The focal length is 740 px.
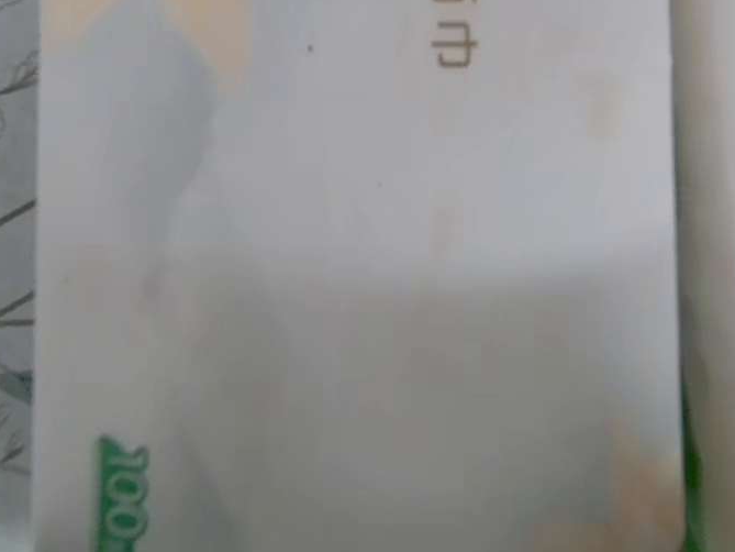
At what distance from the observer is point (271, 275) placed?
91 mm

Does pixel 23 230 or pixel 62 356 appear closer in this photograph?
pixel 62 356

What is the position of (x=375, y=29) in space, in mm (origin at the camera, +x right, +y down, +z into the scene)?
(1, -30, 91)

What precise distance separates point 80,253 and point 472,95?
52 mm

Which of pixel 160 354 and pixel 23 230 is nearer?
pixel 160 354

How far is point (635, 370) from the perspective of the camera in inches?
3.65

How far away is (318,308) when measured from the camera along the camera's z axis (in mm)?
91

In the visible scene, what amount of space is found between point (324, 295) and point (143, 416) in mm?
25

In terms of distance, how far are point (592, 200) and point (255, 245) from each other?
4.2cm

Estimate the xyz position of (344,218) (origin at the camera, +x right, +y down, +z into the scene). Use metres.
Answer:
(-0.003, -0.007, 0.091)

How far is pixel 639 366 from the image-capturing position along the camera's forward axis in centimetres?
9.3

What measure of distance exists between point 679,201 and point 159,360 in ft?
0.225

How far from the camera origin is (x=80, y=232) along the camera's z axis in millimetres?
91

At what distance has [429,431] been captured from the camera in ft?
0.300

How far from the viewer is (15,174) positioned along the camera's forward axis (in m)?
0.150

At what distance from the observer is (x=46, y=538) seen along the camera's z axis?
0.092 m

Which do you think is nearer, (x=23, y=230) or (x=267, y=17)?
(x=267, y=17)

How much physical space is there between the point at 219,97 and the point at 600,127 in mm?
48

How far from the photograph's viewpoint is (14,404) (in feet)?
0.496

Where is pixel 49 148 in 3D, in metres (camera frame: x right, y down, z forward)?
(-0.040, -0.015, 0.092)
